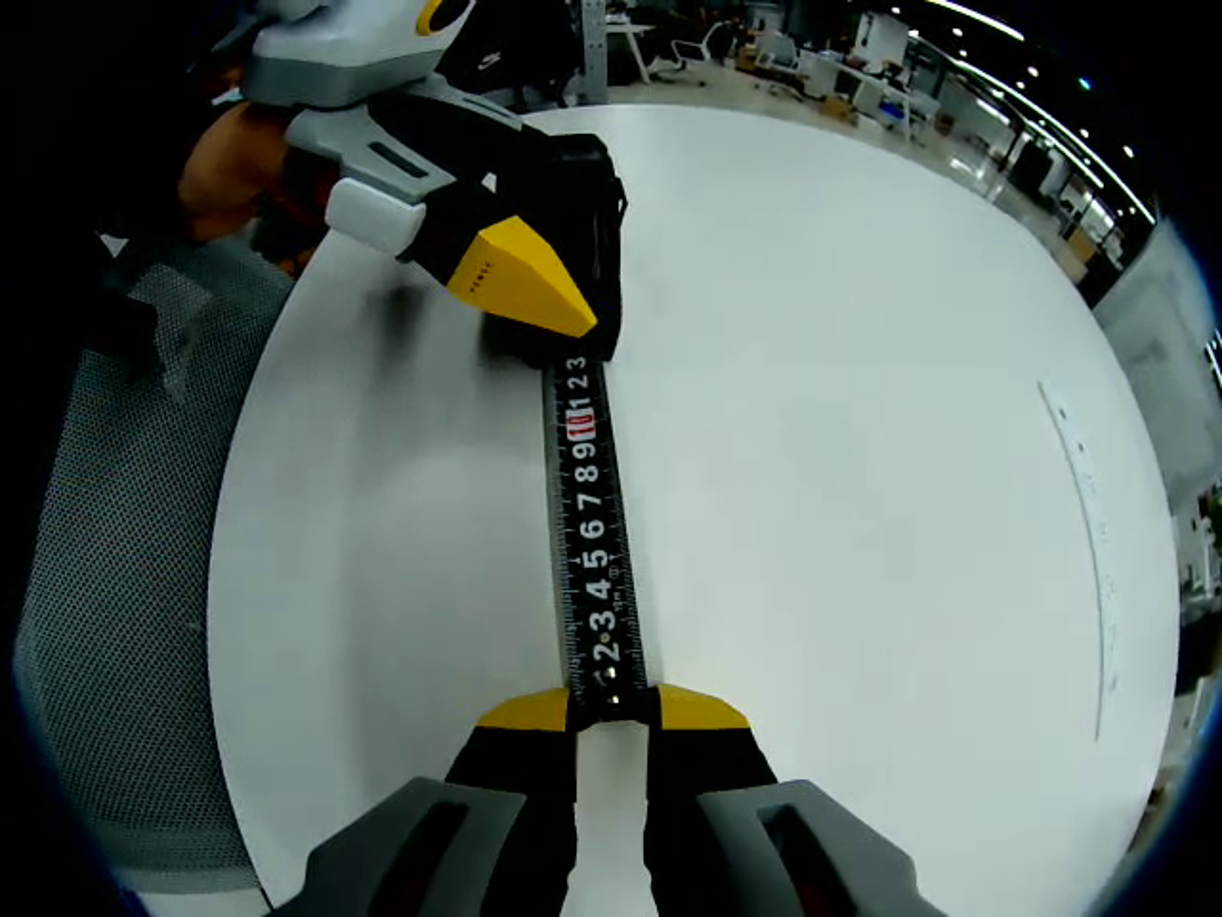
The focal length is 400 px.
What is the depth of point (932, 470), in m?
0.144
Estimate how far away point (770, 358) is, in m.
0.161
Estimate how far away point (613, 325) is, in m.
0.149
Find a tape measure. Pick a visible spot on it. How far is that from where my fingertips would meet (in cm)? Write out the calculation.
Where the fingertips would meet: at (627, 670), depth ≈ 12.5 cm
Tape measure: at (600, 629), depth ≈ 11.1 cm
Ahead = object depth - fingertip depth = 11.1 - 12.5 = -1.4 cm
Right of the fingertips ≈ -0.8 cm
Down from the fingertips ≈ -2.1 cm
Straight-line distance = √(ahead² + right² + down²) = √((-1.4)² + (-0.8)² + (-2.1)²) = 2.6 cm
